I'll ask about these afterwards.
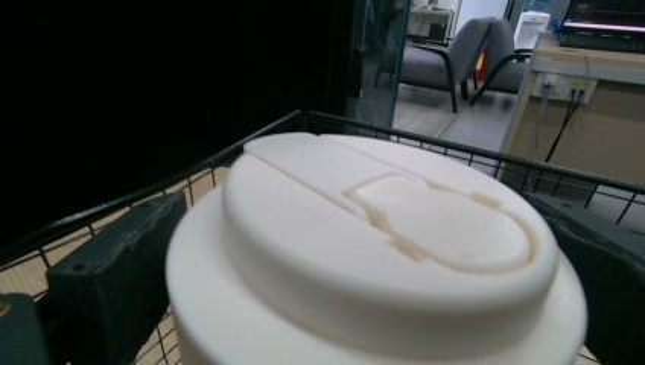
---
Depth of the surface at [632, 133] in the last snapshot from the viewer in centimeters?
109.6 centimeters
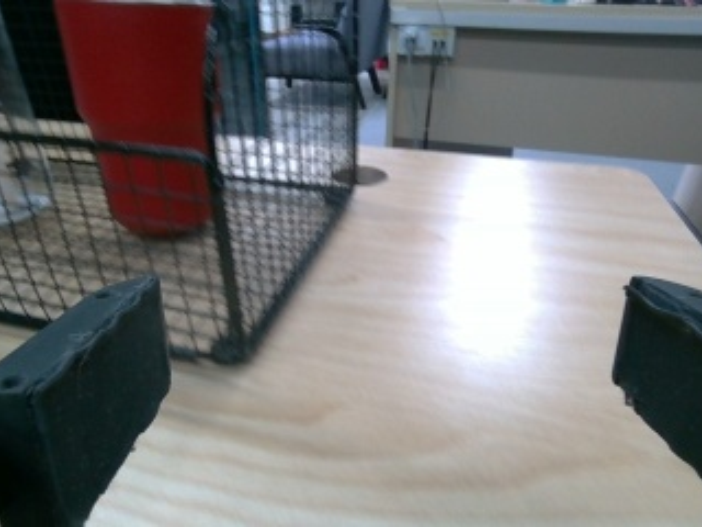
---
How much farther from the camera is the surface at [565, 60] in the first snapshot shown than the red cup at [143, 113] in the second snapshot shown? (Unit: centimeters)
83.5 centimeters
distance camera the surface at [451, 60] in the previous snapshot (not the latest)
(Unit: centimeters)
291.9 centimeters
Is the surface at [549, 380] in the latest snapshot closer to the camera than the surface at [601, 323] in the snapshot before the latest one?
no
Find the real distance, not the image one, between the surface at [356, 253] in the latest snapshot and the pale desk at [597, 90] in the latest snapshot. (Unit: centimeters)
143.6 centimeters
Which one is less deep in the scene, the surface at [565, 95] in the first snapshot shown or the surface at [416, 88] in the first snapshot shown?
the surface at [565, 95] in the first snapshot shown
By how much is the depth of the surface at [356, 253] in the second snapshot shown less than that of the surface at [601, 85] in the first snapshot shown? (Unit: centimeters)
77.1 centimeters
